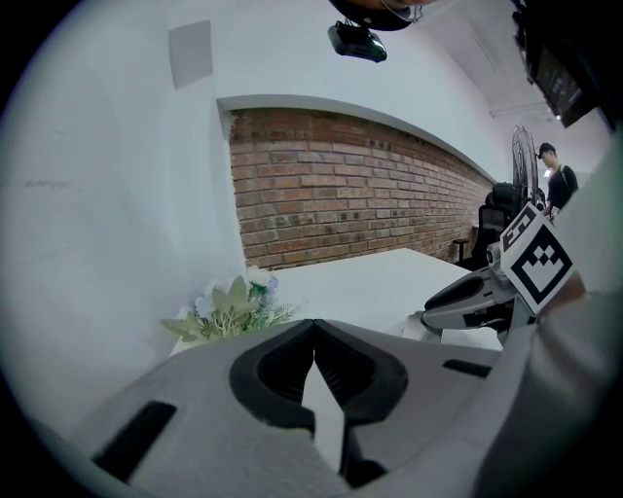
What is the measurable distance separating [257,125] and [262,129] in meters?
0.031

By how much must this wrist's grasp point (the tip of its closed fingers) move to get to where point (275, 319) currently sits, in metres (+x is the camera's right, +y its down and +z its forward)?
(-0.068, 0.064, 0.116)

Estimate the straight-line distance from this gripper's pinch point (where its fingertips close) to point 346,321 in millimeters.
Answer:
179

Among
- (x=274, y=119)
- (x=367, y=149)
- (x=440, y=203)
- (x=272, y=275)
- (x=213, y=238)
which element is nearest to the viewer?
(x=272, y=275)

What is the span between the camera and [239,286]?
18.2cm

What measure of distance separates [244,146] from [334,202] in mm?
502

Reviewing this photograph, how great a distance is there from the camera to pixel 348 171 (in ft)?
2.310

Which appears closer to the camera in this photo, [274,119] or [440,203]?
[274,119]

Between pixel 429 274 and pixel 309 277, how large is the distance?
383 mm

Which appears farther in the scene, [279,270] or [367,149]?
[367,149]

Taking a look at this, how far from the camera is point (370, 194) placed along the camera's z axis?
30.26 inches

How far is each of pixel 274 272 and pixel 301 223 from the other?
307mm

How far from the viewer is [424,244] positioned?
100.2 cm

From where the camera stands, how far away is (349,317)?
267 mm

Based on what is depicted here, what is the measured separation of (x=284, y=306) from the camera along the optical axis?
12.20 inches

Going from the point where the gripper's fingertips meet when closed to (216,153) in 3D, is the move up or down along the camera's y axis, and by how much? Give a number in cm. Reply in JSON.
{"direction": "up", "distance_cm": 39.4}

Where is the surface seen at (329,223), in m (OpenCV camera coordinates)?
(0.088, -0.131, 0.739)

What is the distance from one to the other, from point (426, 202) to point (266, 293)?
1239 millimetres

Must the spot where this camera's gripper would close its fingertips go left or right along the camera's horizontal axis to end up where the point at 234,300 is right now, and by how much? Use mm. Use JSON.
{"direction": "left", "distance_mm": 117}

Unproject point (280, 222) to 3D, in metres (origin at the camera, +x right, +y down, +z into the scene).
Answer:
(-0.147, -0.124, 0.670)

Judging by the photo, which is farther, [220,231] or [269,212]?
[269,212]

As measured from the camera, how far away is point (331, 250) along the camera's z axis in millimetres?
777

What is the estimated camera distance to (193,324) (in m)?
0.173

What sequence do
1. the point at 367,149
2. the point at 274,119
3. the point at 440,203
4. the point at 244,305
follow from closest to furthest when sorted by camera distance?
the point at 244,305
the point at 274,119
the point at 367,149
the point at 440,203

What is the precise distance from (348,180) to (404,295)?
62.0cm

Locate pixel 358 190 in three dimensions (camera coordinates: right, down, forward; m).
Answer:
(0.251, -0.318, 0.743)

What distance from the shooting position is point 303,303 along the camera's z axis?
1.038ft
